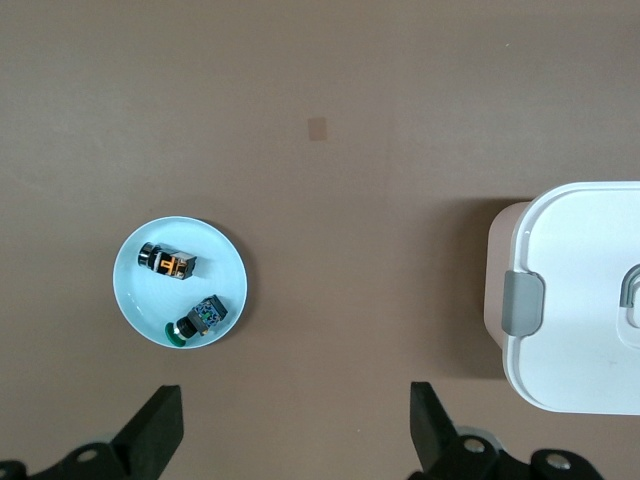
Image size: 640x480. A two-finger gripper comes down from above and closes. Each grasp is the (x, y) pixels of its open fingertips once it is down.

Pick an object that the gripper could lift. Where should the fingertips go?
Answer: [[165, 276], [172, 241]]

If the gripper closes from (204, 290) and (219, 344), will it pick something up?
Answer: Yes

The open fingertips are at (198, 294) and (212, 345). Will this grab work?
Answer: Yes

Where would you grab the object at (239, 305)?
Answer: [[193, 298], [221, 342]]

